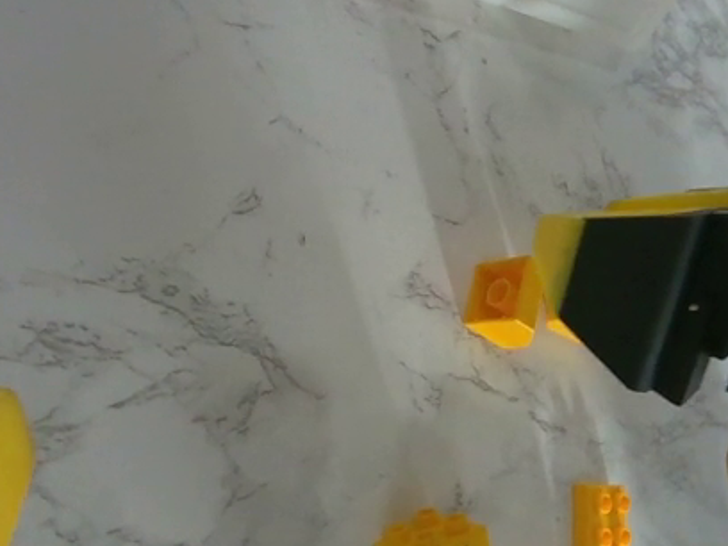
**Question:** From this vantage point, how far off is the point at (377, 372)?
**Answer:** About 28.9 cm

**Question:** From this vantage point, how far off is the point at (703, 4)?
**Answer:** About 53.8 cm

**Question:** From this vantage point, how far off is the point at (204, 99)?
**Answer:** About 25.4 cm

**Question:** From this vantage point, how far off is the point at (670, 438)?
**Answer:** About 41.7 cm

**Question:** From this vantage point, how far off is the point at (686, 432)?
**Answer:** About 43.0 cm

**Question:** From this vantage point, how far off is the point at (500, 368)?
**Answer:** About 33.4 cm

